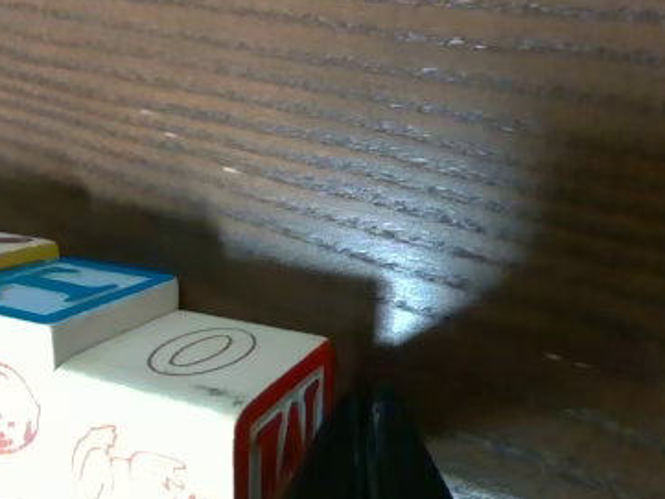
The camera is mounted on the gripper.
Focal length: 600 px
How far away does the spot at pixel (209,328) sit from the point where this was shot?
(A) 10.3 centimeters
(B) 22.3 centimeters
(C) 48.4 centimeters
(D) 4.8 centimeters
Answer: (A)
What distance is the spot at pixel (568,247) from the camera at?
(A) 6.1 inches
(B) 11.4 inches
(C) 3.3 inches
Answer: (C)
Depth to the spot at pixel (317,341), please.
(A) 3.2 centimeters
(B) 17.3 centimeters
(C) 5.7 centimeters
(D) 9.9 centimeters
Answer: (D)
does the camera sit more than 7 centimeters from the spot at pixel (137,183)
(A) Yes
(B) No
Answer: (A)
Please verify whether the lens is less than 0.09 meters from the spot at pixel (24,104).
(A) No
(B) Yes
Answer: (A)
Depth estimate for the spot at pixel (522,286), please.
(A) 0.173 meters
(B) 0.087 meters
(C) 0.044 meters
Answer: (B)
